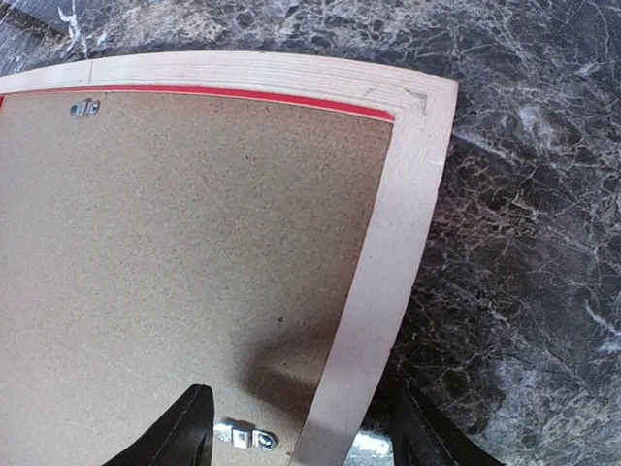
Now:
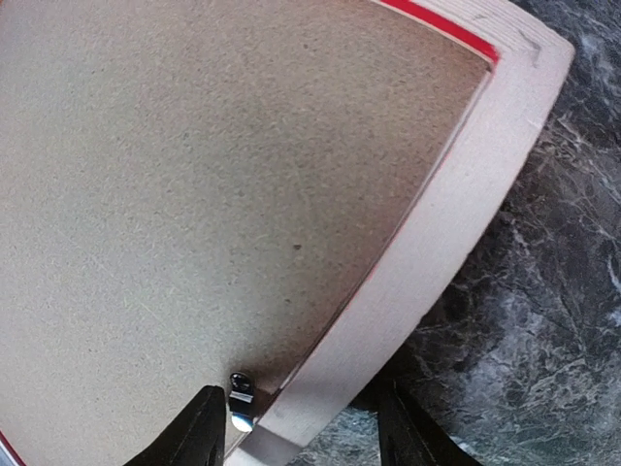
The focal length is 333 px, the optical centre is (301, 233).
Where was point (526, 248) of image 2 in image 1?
[506, 321]
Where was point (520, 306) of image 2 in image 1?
[513, 369]
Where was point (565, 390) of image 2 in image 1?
[576, 421]
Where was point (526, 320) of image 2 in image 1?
[521, 378]
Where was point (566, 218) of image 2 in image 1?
[537, 286]
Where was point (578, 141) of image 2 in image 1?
[534, 213]
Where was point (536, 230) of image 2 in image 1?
[512, 305]
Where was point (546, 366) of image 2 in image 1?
[551, 407]
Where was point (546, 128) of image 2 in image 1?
[502, 214]
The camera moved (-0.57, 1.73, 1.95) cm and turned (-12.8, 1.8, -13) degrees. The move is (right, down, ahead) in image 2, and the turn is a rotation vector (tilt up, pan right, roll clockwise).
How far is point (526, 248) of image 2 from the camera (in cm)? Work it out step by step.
Same point in image 1: (506, 321)
Lens distortion: too large to triangulate
Depth by eye ≈ 7.9 cm
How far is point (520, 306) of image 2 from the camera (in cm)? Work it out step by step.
Same point in image 1: (513, 369)
Lens distortion: too large to triangulate
Depth by eye ≈ 8.1 cm
